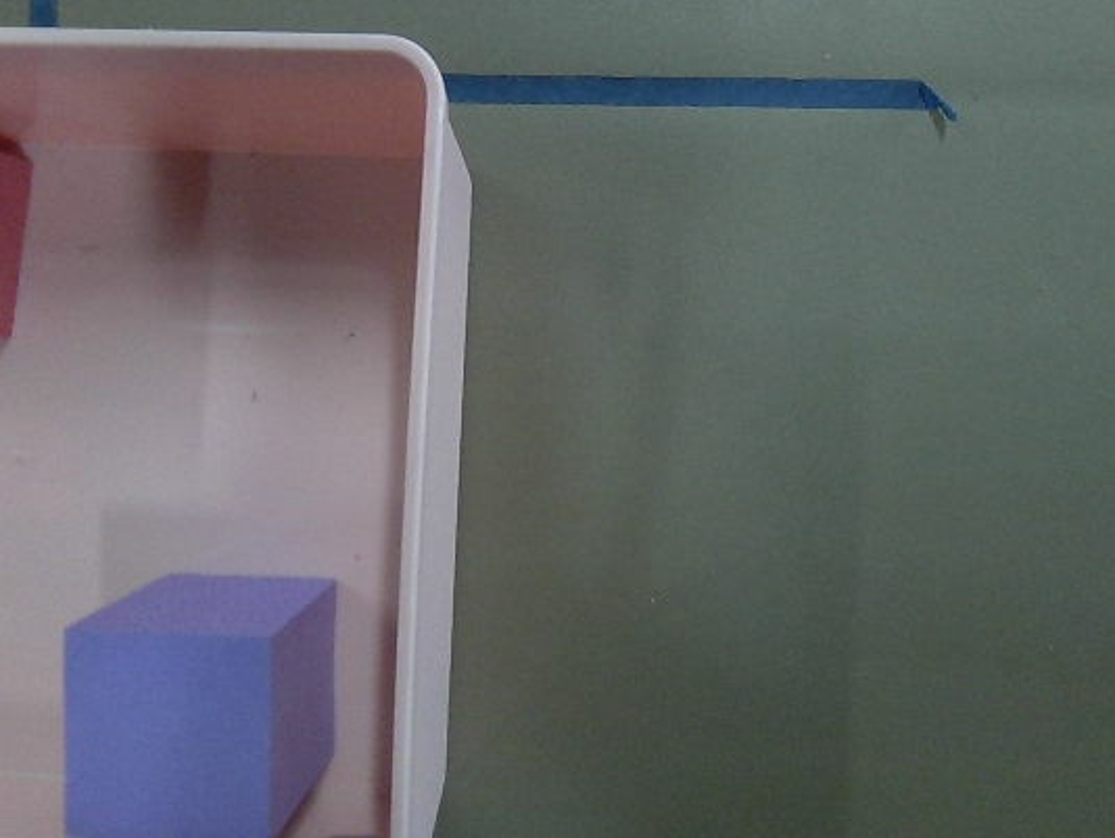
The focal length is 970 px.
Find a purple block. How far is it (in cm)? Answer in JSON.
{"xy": [191, 701], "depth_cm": 27.4}
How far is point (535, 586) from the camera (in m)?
0.334
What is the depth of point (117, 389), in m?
0.338
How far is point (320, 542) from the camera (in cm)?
33.5
